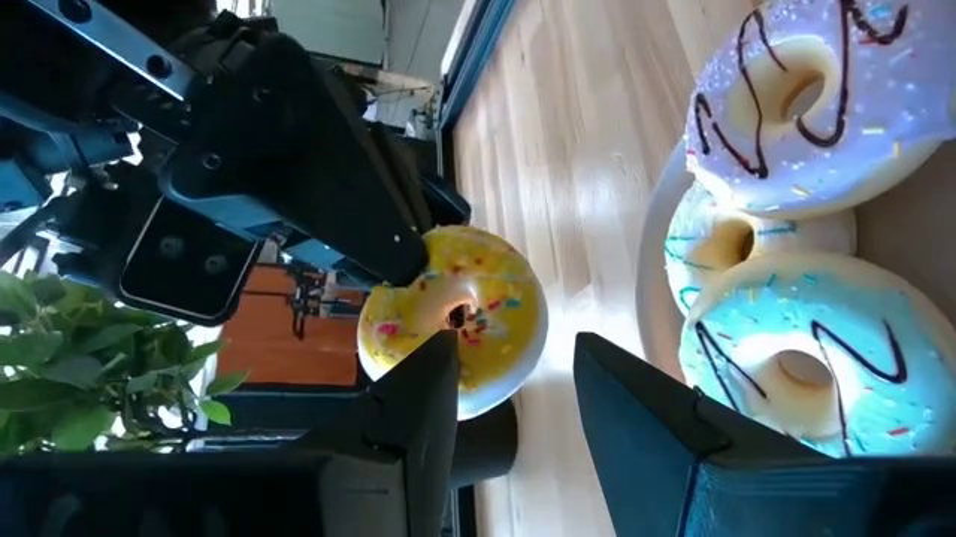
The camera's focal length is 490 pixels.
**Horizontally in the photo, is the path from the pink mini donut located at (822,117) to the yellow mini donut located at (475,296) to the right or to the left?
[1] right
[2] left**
2

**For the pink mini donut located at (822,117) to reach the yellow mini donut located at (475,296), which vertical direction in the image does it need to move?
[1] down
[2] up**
1

